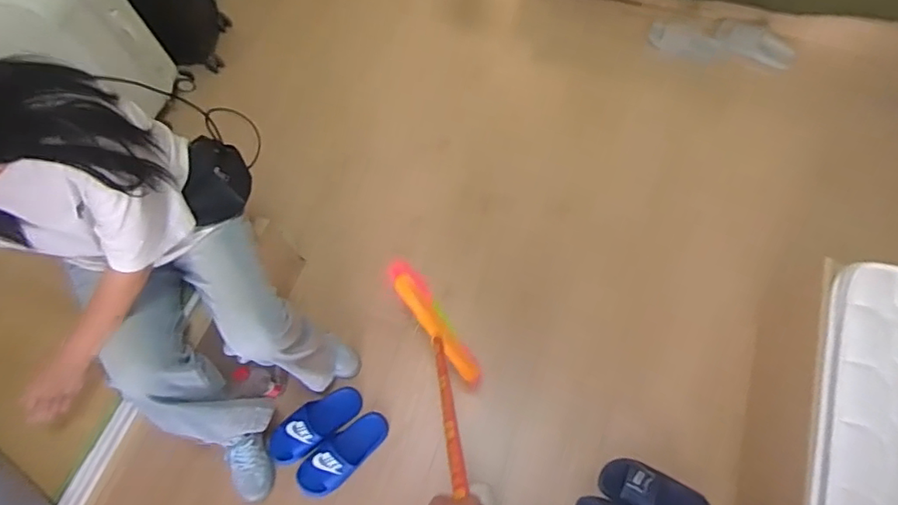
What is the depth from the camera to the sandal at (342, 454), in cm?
148.2
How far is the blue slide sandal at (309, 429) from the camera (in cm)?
150.6
